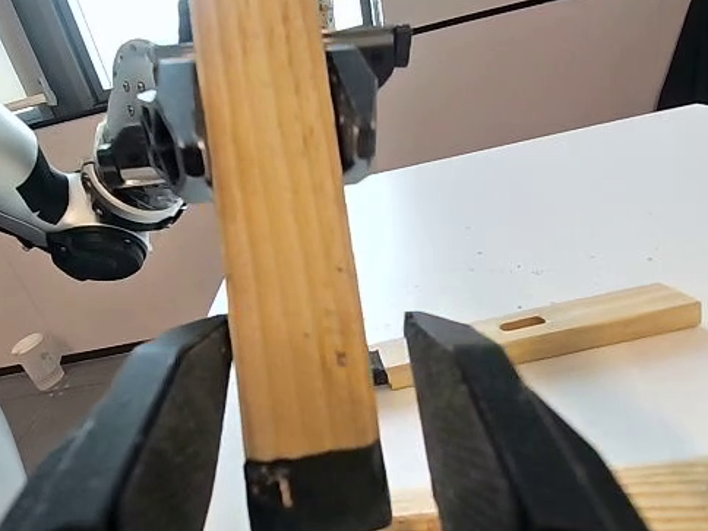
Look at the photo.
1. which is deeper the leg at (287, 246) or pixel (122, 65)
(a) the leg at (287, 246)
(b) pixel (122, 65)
b
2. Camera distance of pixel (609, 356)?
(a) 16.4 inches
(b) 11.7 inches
b
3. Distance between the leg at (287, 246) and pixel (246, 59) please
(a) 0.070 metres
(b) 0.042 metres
b
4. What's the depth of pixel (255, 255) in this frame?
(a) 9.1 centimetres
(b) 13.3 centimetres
a
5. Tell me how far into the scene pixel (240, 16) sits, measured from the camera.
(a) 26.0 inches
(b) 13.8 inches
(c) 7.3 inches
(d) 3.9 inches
d
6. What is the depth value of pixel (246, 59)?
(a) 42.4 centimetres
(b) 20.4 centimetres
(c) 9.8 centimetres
c
